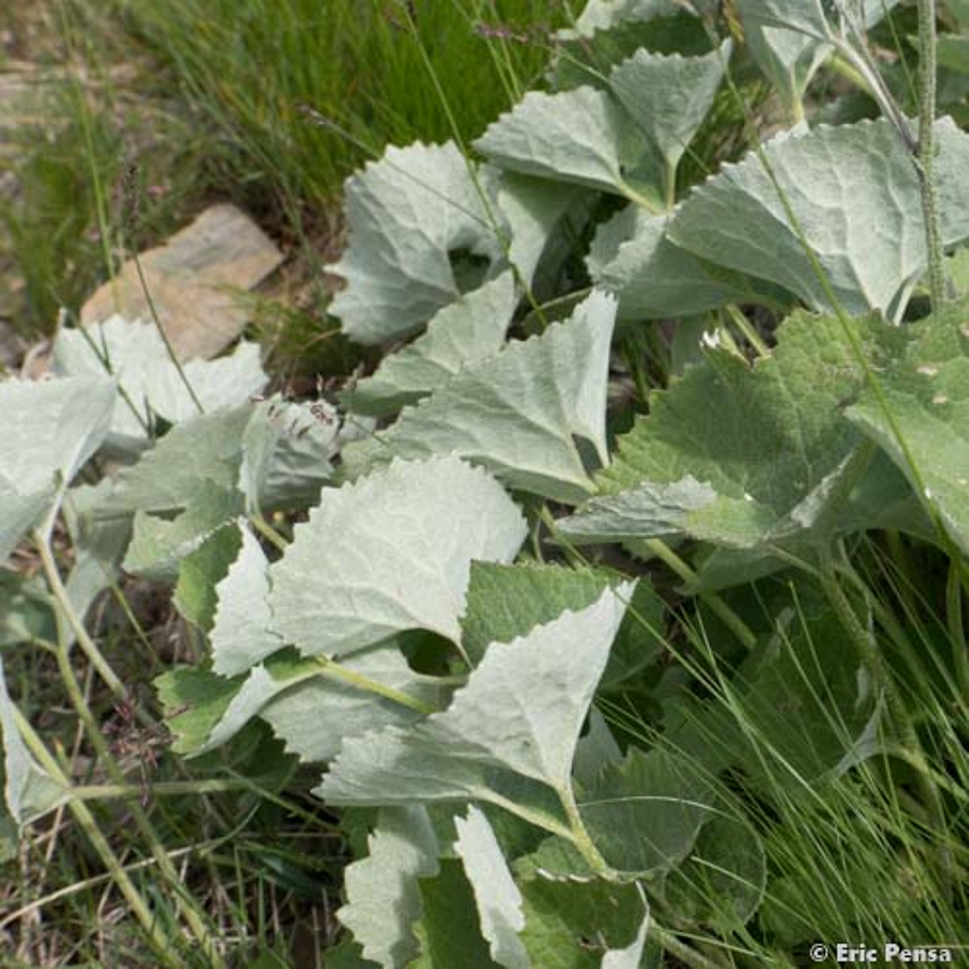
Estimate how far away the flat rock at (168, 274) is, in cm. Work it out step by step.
Edge pixels: (91, 324), (225, 203)
True size ≈ 23.5 cm
Size in the image = sqrt((225 - 91)^2 + (324 - 203)^2) = 181 px
Focal length ≈ 1380 px
Depth = focal length * true size / size in the image = 1380 * 23.5 / 181 = 179.2 cm
